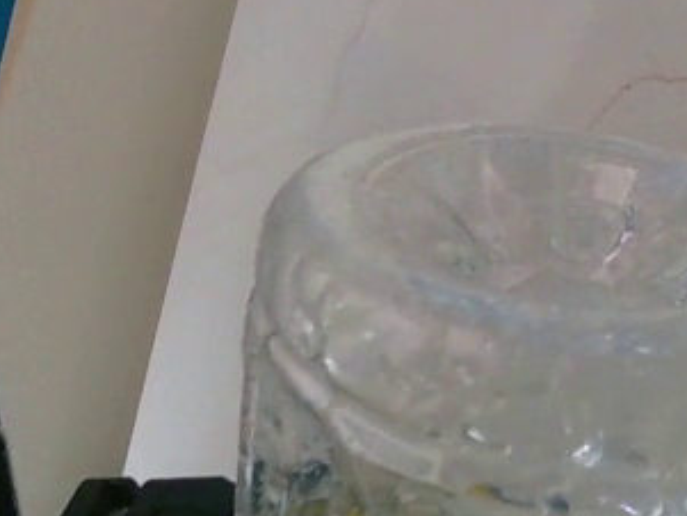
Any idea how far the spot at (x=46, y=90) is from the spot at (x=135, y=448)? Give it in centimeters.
approximately 26 centimeters

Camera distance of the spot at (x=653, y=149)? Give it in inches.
approximately 11 inches

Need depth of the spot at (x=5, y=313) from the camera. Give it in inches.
approximately 27 inches

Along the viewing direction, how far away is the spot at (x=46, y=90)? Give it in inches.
approximately 27 inches

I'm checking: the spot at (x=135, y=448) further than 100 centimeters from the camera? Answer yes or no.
no

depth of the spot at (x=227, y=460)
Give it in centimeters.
approximately 54 centimeters

